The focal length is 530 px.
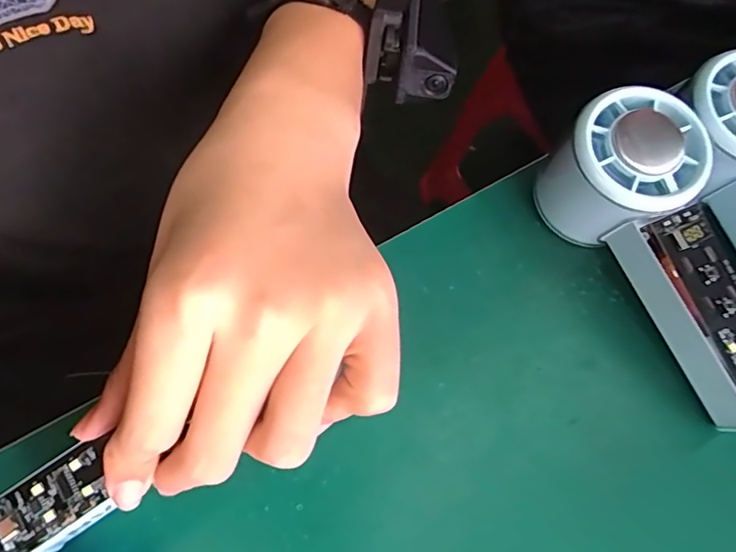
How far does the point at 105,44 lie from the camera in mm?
252

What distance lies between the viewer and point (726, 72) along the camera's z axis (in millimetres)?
245

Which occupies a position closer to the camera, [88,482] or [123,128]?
[88,482]

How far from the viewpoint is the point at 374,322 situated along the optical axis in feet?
0.583

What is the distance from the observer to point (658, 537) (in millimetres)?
242

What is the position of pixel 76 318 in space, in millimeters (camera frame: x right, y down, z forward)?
(-220, 32, 394)

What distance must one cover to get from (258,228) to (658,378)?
19.8 cm

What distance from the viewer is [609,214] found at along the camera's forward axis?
235 millimetres

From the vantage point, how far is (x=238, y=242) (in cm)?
16.7

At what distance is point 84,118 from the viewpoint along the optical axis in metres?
0.271

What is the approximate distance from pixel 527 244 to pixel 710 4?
0.380 m

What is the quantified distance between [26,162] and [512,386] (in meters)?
0.266

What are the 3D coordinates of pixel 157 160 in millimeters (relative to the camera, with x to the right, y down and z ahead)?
(-124, -68, 308)

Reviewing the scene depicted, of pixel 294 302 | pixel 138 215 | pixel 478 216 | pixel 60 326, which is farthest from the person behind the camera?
pixel 60 326

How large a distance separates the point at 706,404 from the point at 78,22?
1.083ft

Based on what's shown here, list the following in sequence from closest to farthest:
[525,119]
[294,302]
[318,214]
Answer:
1. [294,302]
2. [318,214]
3. [525,119]

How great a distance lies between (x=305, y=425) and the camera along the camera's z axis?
0.541ft

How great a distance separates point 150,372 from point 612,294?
0.714 ft

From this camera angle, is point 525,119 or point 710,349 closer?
point 710,349

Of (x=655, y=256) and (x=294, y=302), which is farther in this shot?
(x=655, y=256)

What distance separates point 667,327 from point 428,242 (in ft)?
0.388

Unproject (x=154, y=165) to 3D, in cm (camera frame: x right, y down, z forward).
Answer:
(-12.6, -6.5, 30.8)

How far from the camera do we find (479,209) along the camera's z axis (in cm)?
28.5
